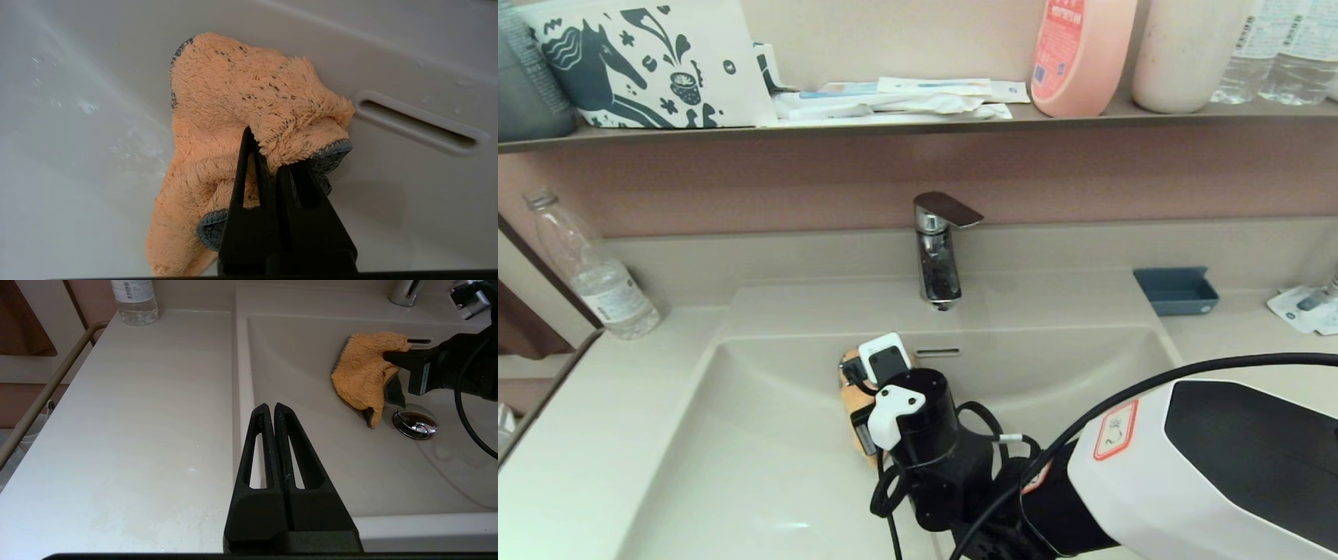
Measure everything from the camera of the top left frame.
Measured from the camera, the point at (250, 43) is 12 centimetres away.
